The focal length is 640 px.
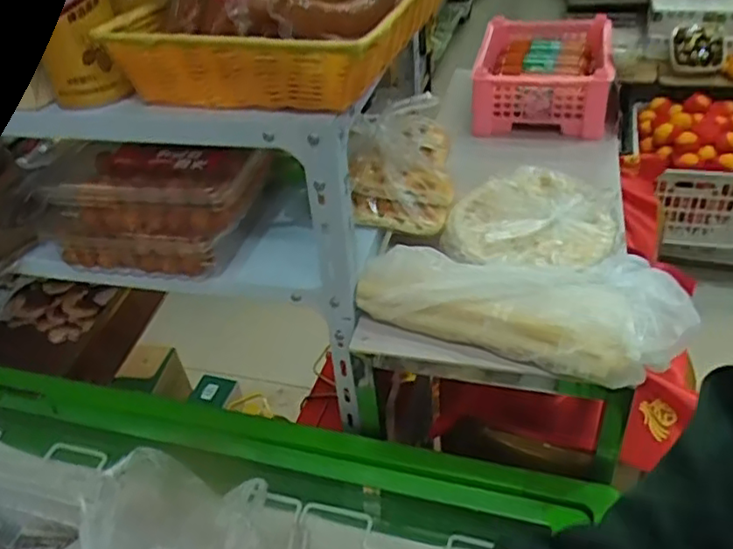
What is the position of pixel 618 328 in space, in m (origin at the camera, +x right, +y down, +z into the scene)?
(0.244, 0.052, 0.616)

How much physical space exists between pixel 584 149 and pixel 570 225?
0.898ft

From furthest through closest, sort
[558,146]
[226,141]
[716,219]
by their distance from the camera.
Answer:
[716,219]
[558,146]
[226,141]

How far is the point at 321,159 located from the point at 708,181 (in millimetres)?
1682

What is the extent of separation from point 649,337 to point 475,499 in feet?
0.869

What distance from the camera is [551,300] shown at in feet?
2.114

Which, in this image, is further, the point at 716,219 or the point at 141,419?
the point at 716,219

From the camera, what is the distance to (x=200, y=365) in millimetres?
1957

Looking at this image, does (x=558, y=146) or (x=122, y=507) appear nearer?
(x=122, y=507)

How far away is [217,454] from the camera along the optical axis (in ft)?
2.554

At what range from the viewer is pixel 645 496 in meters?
0.313

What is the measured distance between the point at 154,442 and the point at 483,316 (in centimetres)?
45.3

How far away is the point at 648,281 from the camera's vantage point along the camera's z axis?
0.693 m

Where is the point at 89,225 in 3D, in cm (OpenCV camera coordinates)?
(-30.6, -5.5, 70.3)

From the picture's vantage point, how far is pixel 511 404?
2.595ft

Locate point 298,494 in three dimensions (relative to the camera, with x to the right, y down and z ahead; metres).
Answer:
(-0.082, 0.266, 0.769)

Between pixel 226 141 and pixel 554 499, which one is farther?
pixel 554 499

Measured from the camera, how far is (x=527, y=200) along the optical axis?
75.3cm

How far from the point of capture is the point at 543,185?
0.777 metres

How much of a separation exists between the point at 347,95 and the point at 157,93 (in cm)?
19.9

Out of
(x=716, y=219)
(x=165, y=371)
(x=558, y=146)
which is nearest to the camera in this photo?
(x=558, y=146)

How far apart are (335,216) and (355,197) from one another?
159 mm

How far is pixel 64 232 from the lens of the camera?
723 mm
